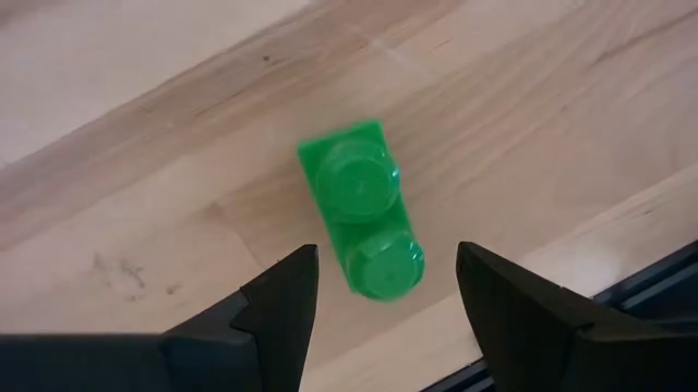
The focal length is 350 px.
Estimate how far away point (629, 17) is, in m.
0.15
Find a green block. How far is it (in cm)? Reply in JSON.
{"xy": [352, 173], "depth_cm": 11.3}
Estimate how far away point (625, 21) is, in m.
0.15
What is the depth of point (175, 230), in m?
0.14
